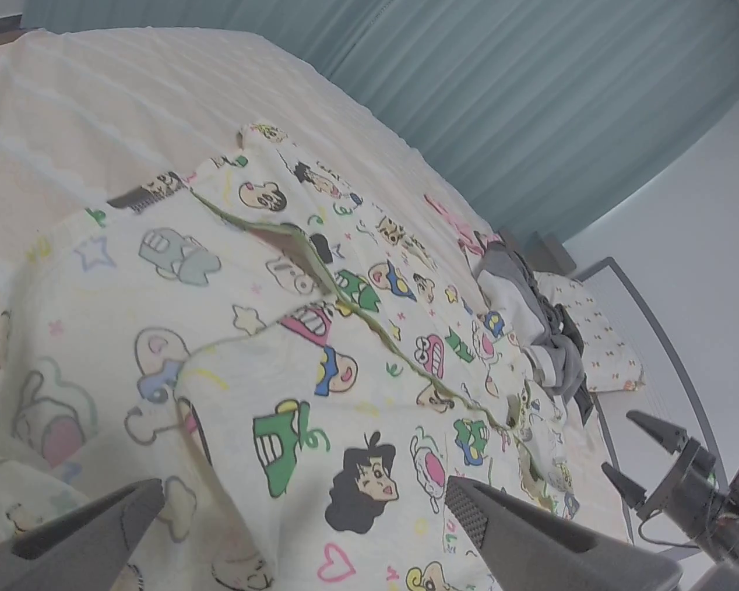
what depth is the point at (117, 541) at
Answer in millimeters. Around 44 millimeters.
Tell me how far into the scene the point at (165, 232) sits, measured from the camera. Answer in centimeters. About 15.3 centimeters from the camera.
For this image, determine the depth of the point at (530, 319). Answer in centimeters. I'd say 54.6 centimeters.
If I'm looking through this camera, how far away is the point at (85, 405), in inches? Depth: 3.0 inches.
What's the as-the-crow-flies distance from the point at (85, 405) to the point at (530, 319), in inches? 24.4 inches or so.
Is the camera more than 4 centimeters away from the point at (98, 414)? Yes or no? yes
